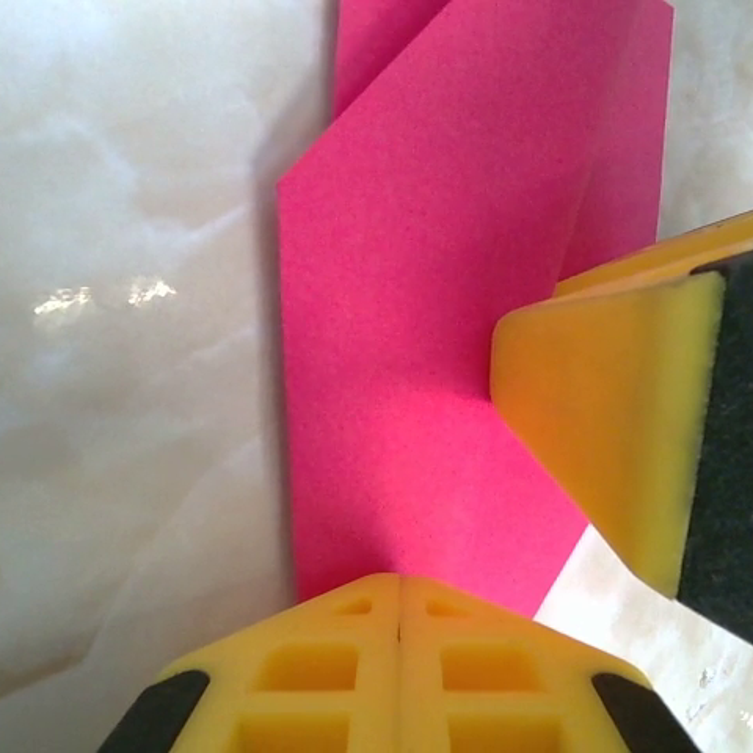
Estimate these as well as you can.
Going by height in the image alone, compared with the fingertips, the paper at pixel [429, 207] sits higher.
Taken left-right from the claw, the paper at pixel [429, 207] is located 0.4 cm right.
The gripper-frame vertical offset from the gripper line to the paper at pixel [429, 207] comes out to 5.4 cm up.
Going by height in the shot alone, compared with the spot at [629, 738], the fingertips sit higher.
